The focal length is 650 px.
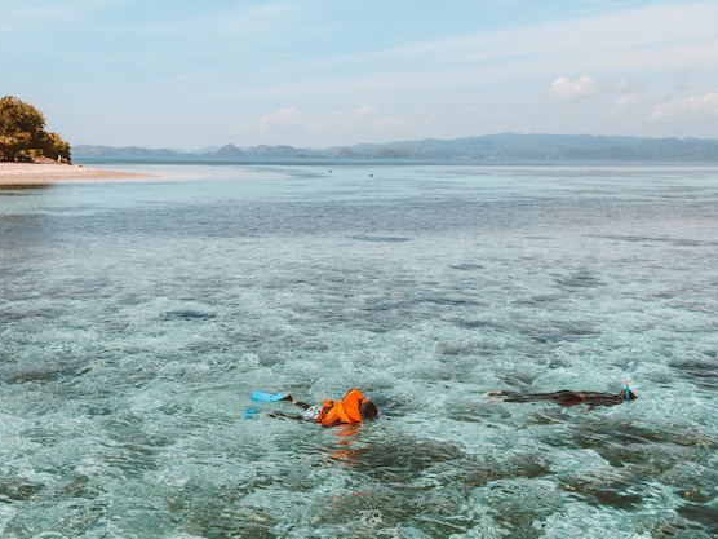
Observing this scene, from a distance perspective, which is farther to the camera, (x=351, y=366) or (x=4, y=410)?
(x=351, y=366)

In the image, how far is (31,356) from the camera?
1672cm

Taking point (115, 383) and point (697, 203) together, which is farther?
point (697, 203)

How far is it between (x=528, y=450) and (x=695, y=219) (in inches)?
1862

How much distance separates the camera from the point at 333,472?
11.0 meters

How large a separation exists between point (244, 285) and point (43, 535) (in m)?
17.2

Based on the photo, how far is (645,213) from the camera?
57.7 meters

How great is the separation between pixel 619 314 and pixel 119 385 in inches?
619

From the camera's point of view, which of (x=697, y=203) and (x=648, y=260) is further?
(x=697, y=203)

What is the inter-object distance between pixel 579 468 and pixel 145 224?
40809 millimetres

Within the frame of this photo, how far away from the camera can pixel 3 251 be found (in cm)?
3297

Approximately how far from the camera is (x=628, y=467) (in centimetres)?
1141

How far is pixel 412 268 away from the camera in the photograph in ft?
99.9

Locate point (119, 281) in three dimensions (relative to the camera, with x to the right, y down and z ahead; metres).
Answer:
(-9.80, 0.48, 26.30)

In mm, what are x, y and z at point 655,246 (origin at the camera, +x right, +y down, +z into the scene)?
(16932, -1328, 37513)

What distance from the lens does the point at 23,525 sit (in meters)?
9.35

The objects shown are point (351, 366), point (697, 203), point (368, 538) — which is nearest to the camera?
point (368, 538)

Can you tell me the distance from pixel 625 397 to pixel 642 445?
2.34 m

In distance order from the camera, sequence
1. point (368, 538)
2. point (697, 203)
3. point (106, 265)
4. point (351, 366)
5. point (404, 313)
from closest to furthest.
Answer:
point (368, 538) → point (351, 366) → point (404, 313) → point (106, 265) → point (697, 203)

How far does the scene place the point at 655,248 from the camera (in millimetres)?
36533

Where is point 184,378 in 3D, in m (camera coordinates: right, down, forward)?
(-4.21, 2.61, 15.50)

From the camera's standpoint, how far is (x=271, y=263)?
31236 millimetres

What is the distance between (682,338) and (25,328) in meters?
19.4
